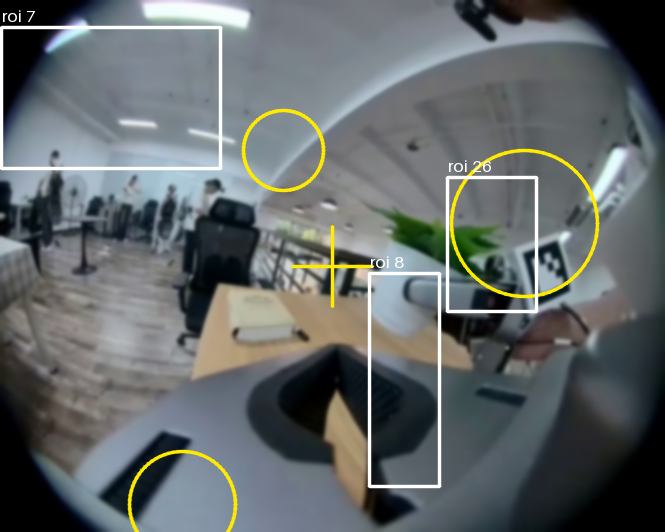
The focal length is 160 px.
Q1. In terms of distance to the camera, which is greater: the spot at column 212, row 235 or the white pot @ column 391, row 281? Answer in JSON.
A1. {"result": "spot at column 212, row 235"}

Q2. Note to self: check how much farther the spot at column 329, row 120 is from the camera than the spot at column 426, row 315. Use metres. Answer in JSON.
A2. {"result_m": 1.168}

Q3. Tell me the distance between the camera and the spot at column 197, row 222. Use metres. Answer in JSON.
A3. {"result_m": 0.889}

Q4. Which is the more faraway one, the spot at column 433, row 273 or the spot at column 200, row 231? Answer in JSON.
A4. {"result": "spot at column 200, row 231"}

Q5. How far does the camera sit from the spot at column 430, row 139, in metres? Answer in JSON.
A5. {"result_m": 2.194}

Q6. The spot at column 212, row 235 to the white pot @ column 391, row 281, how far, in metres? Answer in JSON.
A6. {"result_m": 1.253}

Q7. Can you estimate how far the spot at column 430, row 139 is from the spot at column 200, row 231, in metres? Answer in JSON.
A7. {"result_m": 3.761}

